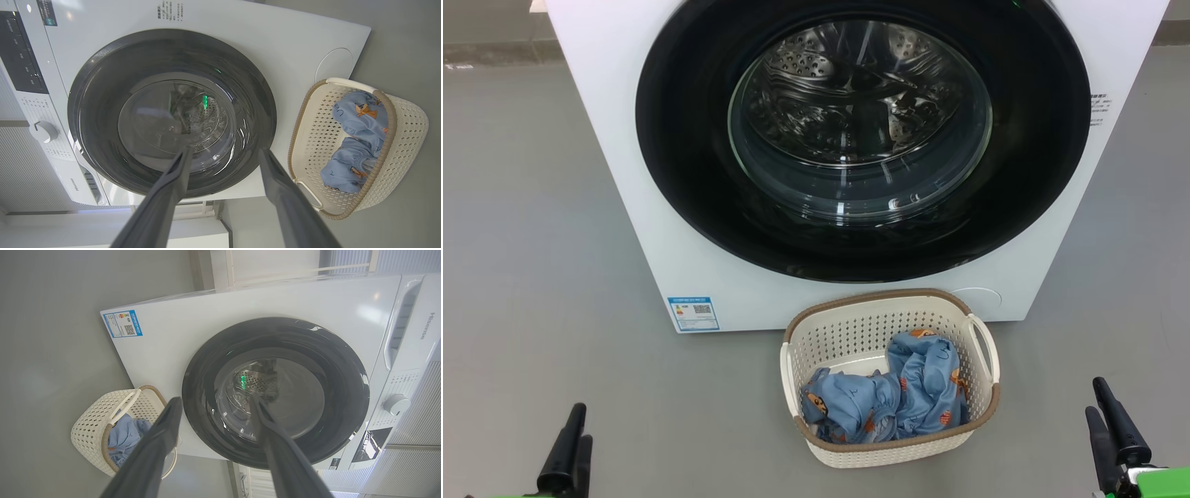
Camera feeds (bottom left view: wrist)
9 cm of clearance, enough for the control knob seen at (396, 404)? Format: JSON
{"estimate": true}

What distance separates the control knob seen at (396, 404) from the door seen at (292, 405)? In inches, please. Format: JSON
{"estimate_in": 9.0}

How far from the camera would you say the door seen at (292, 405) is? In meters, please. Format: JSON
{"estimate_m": 0.483}

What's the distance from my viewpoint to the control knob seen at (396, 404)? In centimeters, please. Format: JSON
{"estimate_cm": 38.1}

